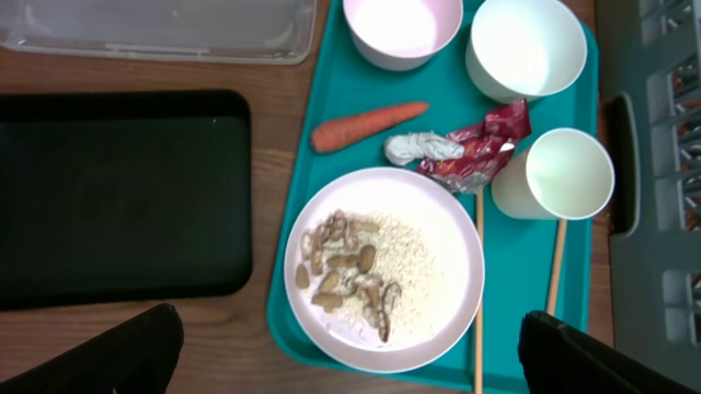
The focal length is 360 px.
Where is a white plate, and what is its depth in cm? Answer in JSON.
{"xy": [395, 192], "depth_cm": 34.8}
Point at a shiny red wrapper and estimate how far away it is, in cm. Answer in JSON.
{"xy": [490, 138], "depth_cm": 35.6}
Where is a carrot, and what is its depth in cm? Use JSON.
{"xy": [342, 131], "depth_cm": 34.0}
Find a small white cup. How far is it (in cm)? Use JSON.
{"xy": [553, 184], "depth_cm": 34.1}
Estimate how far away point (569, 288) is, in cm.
35.6
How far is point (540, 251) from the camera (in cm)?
36.4
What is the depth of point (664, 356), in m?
0.310
